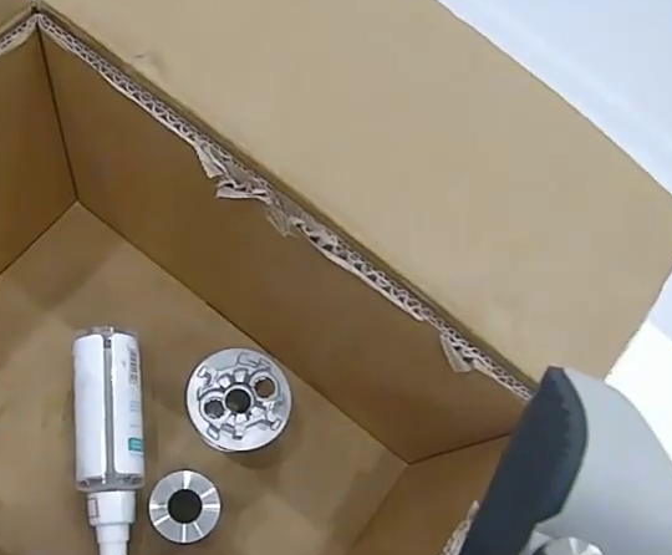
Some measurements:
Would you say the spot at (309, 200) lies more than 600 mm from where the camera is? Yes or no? no
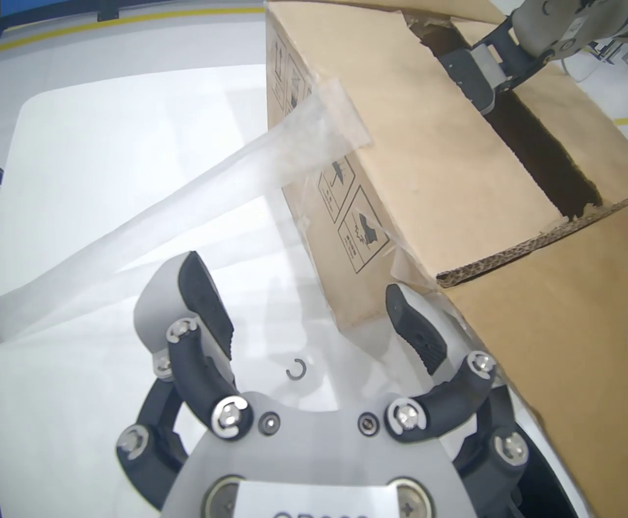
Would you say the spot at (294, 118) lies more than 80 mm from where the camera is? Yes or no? yes
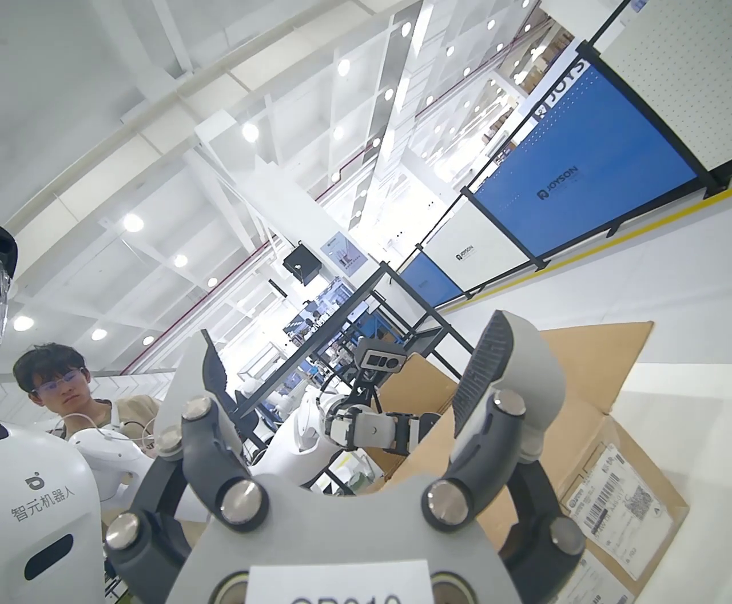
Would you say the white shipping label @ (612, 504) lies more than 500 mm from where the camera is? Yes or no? no
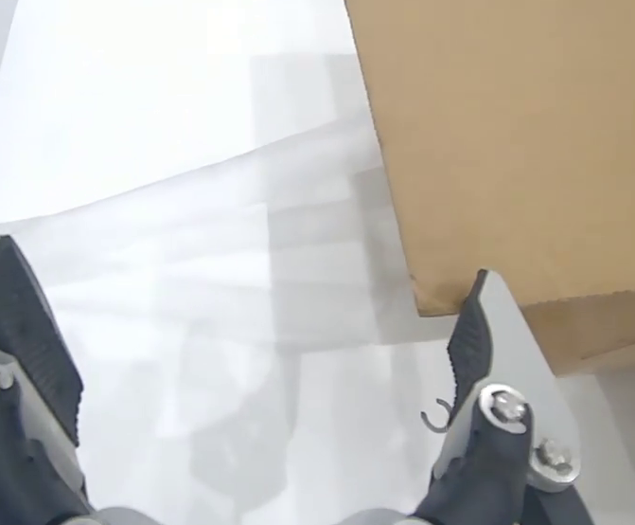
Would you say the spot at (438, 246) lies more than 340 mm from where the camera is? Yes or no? no
